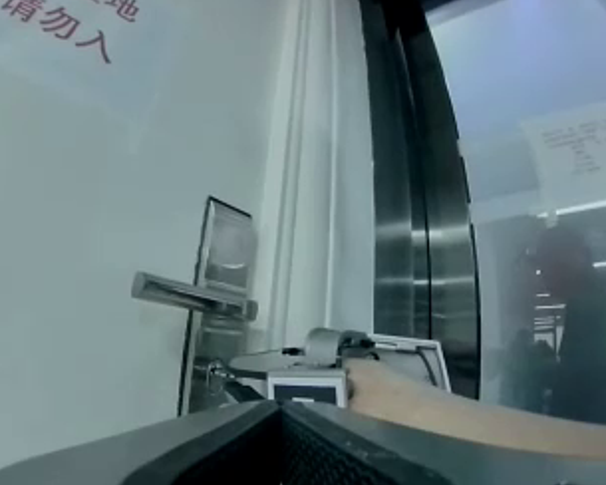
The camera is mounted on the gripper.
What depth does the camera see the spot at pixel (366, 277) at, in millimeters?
around 579 mm
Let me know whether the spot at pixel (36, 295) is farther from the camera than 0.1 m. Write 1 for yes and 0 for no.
1
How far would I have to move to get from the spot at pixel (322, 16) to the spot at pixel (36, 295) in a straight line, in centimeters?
around 78.6 cm
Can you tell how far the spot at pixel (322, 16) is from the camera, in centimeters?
around 63.5 cm
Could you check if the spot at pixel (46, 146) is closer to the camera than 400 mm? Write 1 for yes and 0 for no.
1
